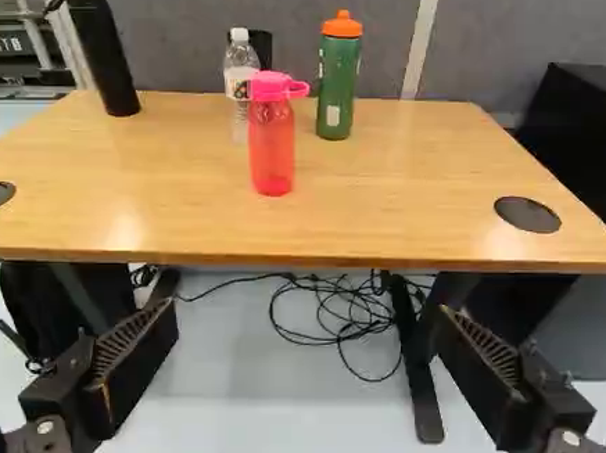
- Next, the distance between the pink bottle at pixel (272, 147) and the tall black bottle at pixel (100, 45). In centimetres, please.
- ~46.8 centimetres
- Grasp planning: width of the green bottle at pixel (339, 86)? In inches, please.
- ~2.7 inches
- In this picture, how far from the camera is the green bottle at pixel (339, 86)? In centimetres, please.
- ~60.9 centimetres
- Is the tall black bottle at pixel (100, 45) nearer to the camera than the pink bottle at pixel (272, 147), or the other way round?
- the pink bottle
